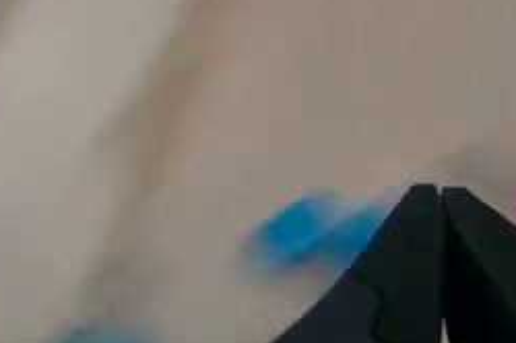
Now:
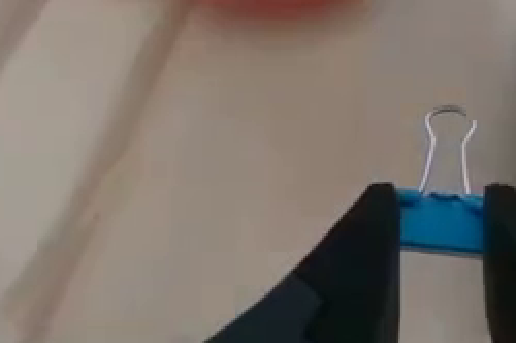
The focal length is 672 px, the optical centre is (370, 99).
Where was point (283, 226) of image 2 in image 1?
[416, 67]
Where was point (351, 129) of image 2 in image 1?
out of view
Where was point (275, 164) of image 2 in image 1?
[400, 2]
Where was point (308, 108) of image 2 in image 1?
out of view
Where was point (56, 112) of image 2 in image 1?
out of view
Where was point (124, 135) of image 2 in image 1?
out of view
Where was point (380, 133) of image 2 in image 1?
out of view
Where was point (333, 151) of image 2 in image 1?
out of view
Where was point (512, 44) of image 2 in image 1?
out of view
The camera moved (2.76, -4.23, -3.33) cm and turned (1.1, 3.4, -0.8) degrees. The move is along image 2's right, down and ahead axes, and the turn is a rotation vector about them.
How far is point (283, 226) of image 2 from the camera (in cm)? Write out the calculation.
Same point in image 1: (416, 67)
Lens distortion: small
Without the rotation = (416, 67) rotated by (-1.1, -3.4, 0.8) degrees = (376, 80)
Disparity in y = 80 − 226 = -146 px
Pixels from centre = 80 − 99 = -19 px
Depth = (focal length × move down − pixels from centre × move ahead) / disparity = (672 × (-4.23) − (-19) × (-3.33)) / (-146) = (-2842.56 − 63.27) / (-146) = -2905.83 / (-146) = 19.9 cm
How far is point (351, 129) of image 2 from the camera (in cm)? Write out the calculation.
Same point in image 1: out of view, so can't triangulate
Depth by eye ≈ 22.2 cm
